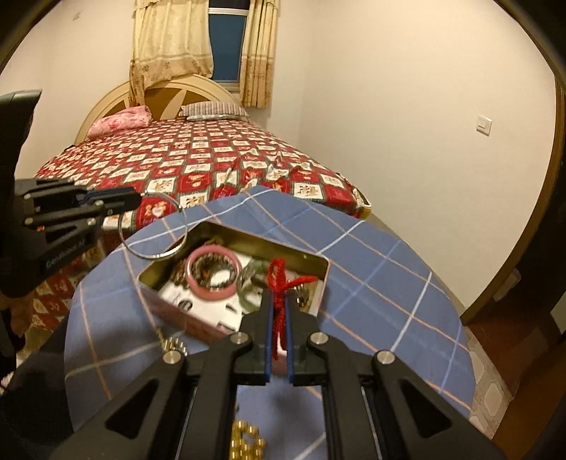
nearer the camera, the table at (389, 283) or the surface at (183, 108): the table at (389, 283)
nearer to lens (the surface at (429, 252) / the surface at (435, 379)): the surface at (435, 379)
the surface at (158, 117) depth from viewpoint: 171.2 cm
